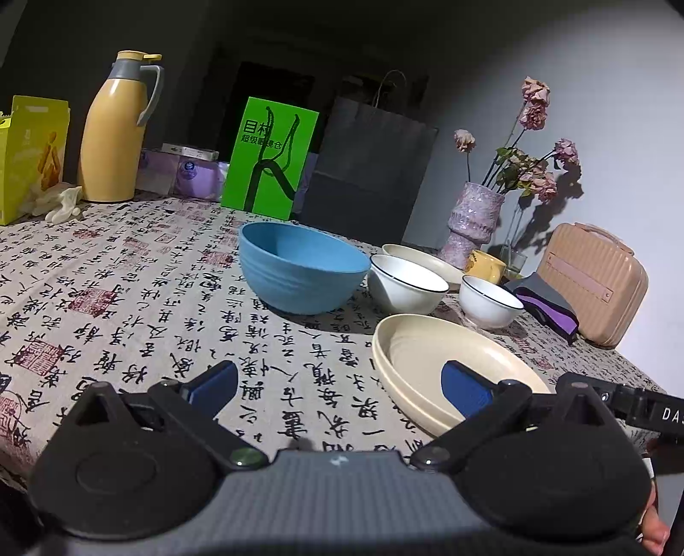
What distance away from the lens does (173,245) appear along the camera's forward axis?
0.423m

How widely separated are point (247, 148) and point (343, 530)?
2.542 feet

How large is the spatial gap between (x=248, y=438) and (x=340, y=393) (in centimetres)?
9.2

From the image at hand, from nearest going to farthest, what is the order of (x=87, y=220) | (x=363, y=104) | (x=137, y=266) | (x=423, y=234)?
(x=137, y=266) < (x=87, y=220) < (x=363, y=104) < (x=423, y=234)

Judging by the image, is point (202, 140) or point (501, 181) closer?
point (501, 181)

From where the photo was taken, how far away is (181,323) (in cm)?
26.9

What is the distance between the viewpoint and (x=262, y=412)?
8.17 inches

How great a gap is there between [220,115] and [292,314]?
4735 millimetres

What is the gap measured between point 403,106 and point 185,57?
2087 mm

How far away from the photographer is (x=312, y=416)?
0.722ft

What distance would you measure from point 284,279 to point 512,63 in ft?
5.636

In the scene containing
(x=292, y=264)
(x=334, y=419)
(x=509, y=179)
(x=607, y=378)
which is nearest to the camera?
(x=334, y=419)

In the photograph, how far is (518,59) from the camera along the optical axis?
3.700ft

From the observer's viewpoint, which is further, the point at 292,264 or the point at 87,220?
the point at 87,220

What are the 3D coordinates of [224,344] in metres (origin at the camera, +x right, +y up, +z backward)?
(-0.102, -0.053, -0.266)

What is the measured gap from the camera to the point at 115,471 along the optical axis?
4.3 cm

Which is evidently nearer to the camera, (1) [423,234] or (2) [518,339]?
(2) [518,339]

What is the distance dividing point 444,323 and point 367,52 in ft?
14.397

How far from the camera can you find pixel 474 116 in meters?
1.525

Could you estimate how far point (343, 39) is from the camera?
11.071 ft

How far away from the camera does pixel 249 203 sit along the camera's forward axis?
2.423 feet

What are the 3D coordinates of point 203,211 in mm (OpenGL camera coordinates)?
(-297, 157, -636)

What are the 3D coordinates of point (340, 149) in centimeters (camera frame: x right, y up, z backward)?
(0.1, 32.6, -72.3)
